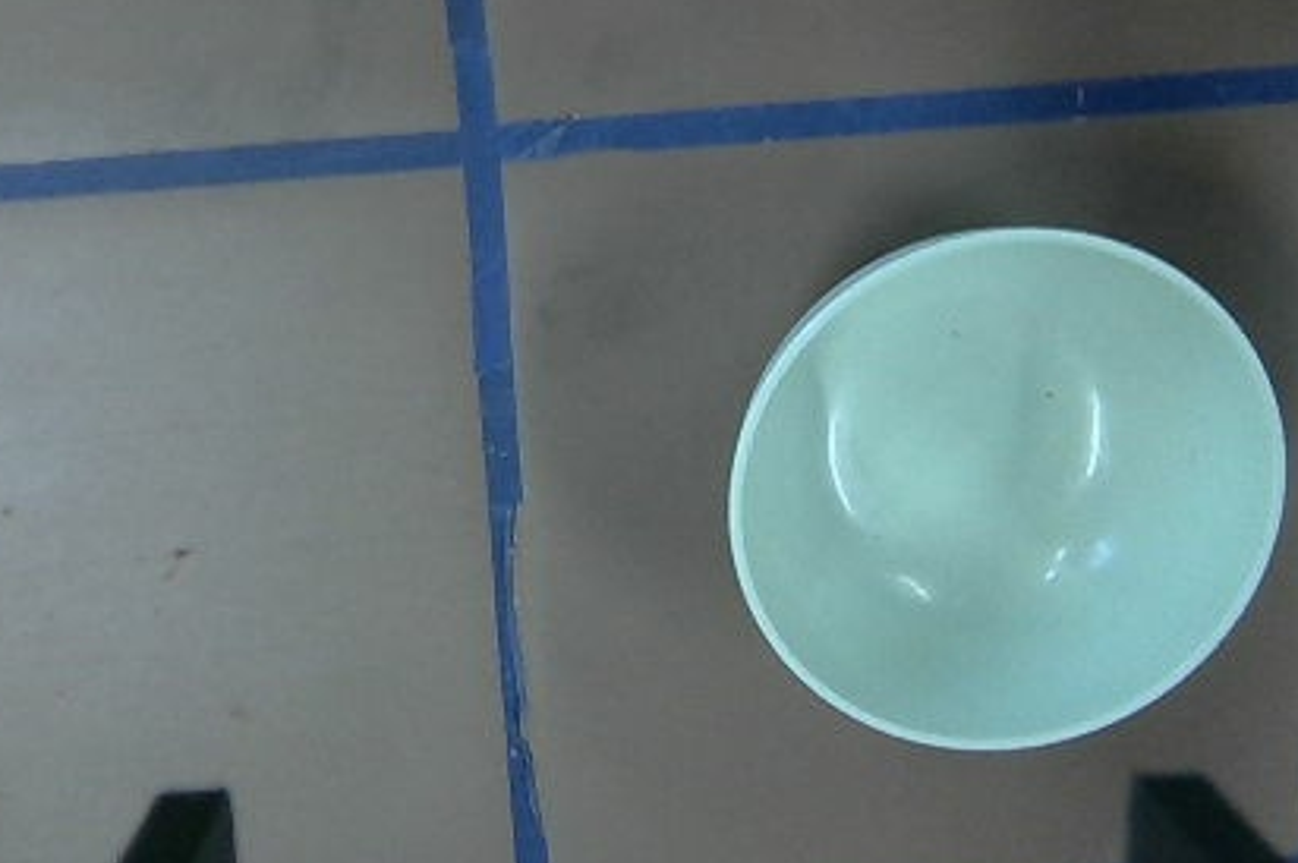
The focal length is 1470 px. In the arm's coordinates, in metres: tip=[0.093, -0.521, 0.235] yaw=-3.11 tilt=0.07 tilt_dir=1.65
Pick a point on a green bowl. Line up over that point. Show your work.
Green bowl: at (1006, 492)
Going straight down, the gripper lands at: (606, 334)
Offset right in the image ≈ 0.110 m
Offset up in the image ≈ -0.047 m
Image right, in the arm's axes = (cos(yaw), sin(yaw)) = (cos(-3.11), sin(-3.11)) = (-1.000, -0.032)
Image up, in the arm's axes = (-sin(yaw), cos(yaw)) = (0.032, -1.000)
Move = offset right × image right + offset up × image up = 0.110 × (-1.000, -0.032) + (-0.047) × (0.032, -1.000) = (-0.112, 0.043) m
Goal = tip + move = (0.093, -0.521) + (-0.112, 0.043) = (-0.019, -0.478) m
Length of the move = √((-0.112)² + 0.043²) = 0.120 m
Lined up before moving (within 0.02 m)? 0.120 ≥ 0.02, so no
